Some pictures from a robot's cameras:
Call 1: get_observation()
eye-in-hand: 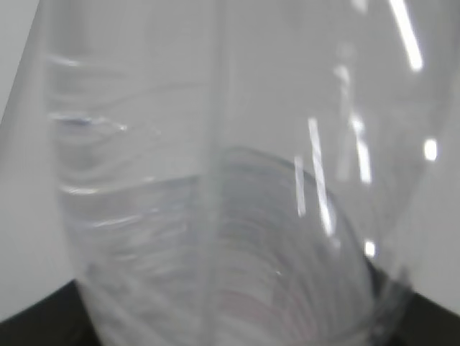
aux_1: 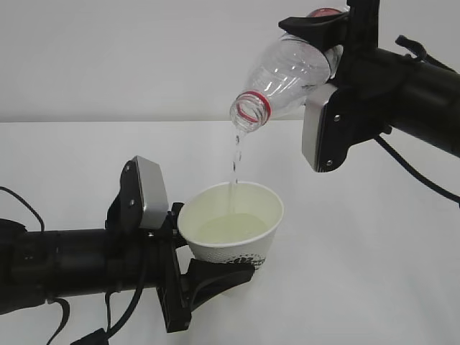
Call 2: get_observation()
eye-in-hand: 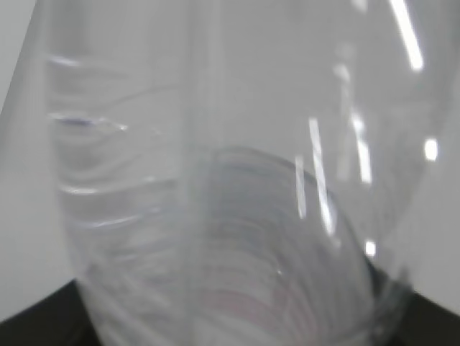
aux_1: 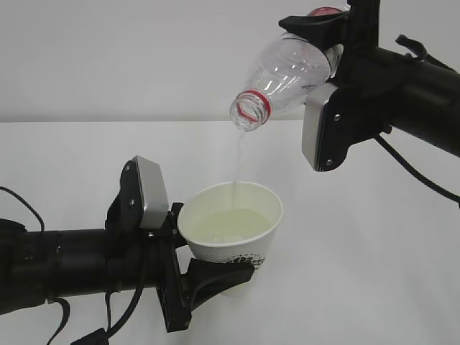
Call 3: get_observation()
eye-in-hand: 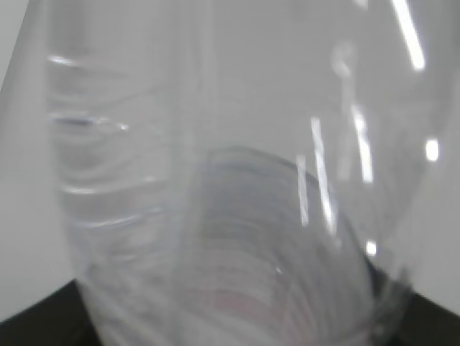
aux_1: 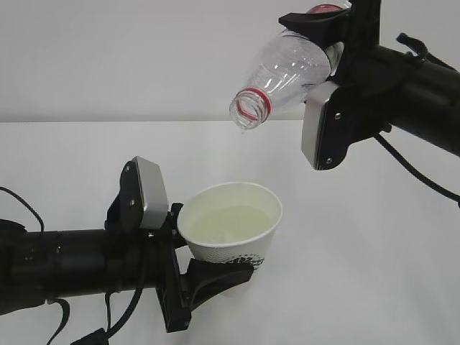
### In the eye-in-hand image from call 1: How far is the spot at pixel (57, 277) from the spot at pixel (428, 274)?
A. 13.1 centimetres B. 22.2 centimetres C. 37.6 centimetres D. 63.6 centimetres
C. 37.6 centimetres

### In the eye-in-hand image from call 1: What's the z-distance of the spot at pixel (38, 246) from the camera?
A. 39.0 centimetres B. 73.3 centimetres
A. 39.0 centimetres

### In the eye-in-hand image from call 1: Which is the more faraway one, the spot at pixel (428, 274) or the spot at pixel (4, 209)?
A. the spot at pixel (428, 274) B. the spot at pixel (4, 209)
B. the spot at pixel (4, 209)

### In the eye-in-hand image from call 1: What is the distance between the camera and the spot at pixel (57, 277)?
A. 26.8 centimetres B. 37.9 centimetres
B. 37.9 centimetres

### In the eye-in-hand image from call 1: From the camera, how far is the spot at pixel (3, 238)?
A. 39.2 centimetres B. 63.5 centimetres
A. 39.2 centimetres

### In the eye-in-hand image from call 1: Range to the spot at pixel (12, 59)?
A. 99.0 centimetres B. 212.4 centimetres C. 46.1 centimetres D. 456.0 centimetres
C. 46.1 centimetres

